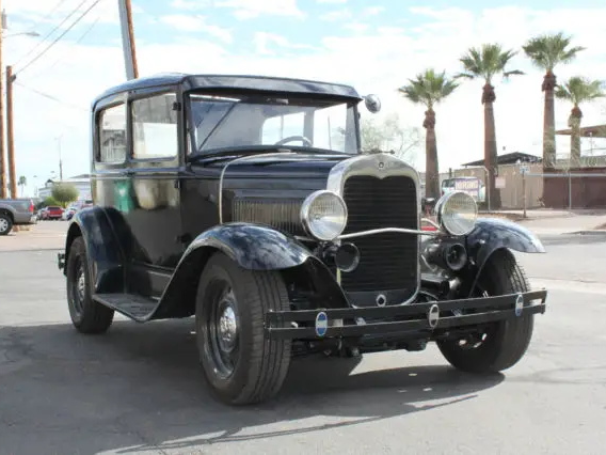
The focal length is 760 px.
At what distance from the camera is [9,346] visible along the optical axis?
263 inches

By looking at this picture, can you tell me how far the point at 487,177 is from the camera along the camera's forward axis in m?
34.2

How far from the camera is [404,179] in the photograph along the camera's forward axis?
5.00 meters

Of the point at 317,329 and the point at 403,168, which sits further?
the point at 403,168

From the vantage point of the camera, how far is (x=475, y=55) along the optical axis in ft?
124

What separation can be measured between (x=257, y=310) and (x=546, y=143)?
37191mm

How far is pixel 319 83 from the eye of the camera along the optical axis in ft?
20.7

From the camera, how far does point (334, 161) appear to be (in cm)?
507

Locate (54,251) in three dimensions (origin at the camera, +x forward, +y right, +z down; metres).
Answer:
(19.21, -6.21, 0.60)

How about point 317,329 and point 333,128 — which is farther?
point 333,128

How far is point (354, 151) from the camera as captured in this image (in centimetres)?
638

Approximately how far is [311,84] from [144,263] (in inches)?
79.8

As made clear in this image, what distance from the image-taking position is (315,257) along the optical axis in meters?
4.41

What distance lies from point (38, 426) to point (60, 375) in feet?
4.31

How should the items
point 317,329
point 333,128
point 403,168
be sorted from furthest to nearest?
point 333,128 → point 403,168 → point 317,329

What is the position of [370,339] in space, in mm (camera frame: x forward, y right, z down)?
(4467, 397, 653)

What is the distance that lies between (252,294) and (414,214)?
4.36 ft

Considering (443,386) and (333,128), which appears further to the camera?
(333,128)

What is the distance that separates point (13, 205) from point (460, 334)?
26557mm

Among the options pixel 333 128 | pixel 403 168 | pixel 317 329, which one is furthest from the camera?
pixel 333 128

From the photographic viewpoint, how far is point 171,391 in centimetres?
505

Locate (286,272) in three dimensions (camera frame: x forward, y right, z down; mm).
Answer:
(4748, -103, 282)

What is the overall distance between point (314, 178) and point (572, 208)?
3348 cm
